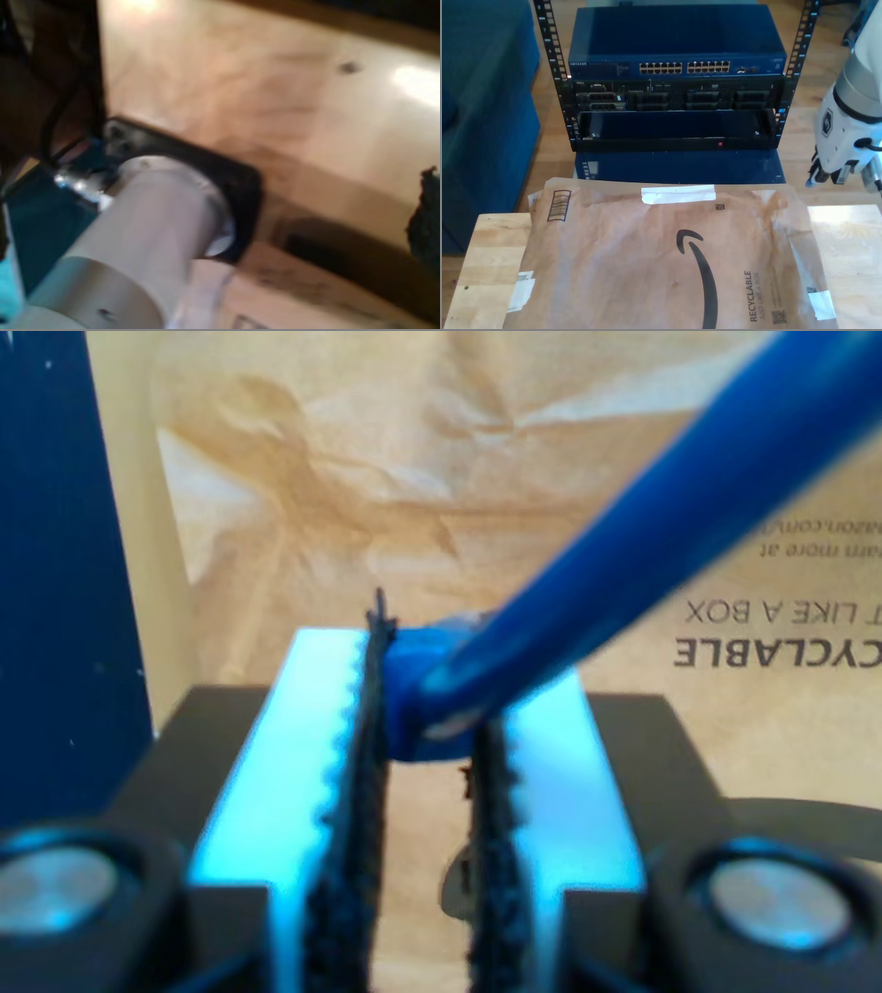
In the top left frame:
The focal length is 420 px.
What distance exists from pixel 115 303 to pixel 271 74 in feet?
0.589

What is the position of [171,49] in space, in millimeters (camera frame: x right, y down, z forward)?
(-33, -84, 300)

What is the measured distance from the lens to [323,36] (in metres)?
0.254

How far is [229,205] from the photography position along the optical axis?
35.8cm

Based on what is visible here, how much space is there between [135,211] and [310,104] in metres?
0.150

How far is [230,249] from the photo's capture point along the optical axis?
0.395 m

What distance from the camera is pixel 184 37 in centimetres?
29.1

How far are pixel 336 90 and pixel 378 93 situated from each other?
2.6 centimetres

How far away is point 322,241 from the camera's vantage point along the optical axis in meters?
0.352

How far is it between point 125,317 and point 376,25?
23.0 cm

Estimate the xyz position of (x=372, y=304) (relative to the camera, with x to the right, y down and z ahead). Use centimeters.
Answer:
(10.5, 9.4, 28.8)

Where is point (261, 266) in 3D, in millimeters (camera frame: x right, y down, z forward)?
(30, 69, 291)

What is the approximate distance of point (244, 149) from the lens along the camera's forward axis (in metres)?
0.327

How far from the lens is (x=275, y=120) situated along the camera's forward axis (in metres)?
0.301

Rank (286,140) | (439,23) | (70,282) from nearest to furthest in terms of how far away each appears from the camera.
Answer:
1. (439,23)
2. (70,282)
3. (286,140)

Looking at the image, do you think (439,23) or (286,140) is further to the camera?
(286,140)

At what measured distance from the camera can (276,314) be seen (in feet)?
0.937

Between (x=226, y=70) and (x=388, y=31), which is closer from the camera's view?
(x=388, y=31)

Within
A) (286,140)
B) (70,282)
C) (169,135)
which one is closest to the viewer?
(70,282)

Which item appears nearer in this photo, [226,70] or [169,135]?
[226,70]

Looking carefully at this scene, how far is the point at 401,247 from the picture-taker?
32.4 cm

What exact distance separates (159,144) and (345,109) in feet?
0.506

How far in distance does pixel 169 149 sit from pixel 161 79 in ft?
0.197
